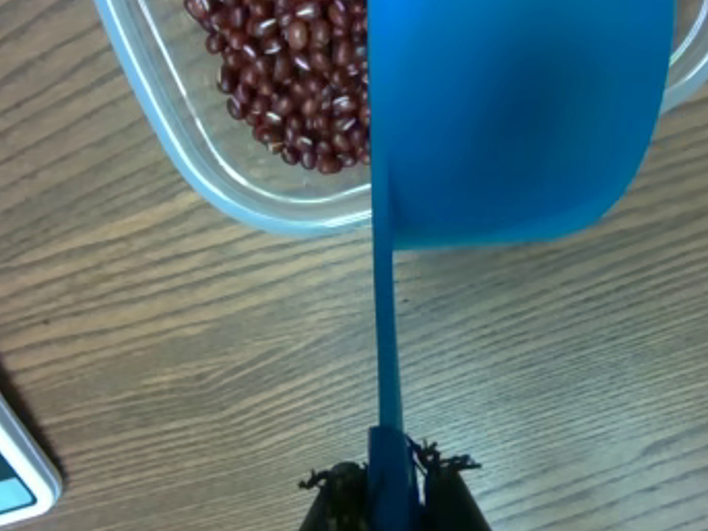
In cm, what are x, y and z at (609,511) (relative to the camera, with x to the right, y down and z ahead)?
(11.4, 10.9, 28.8)

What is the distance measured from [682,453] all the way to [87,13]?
293mm

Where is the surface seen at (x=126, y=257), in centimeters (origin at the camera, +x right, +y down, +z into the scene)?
(-9.1, -0.3, 28.1)

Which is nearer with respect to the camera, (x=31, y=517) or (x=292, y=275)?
(x=292, y=275)

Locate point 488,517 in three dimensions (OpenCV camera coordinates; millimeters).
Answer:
(61, 113, 298)

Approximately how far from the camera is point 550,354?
268 mm

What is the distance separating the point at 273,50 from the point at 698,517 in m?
0.26

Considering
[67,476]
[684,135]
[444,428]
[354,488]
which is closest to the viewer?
[354,488]

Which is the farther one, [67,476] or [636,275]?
[67,476]

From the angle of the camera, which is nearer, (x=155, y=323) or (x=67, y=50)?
(x=67, y=50)

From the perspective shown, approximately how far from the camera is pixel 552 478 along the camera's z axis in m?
0.29

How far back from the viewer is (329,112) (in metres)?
0.20

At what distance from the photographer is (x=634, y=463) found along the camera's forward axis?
0.28m

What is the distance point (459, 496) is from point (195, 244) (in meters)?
0.21

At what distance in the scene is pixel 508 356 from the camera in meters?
0.27

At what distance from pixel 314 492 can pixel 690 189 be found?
206mm

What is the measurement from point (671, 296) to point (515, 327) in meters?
0.06

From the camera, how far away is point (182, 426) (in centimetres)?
30.5

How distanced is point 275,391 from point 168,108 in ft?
0.48

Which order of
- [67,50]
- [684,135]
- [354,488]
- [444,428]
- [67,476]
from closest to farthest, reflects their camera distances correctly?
[354,488] → [684,135] → [67,50] → [444,428] → [67,476]

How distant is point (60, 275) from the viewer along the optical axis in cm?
28.8

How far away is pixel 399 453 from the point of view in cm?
8.6

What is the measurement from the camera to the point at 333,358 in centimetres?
28.3
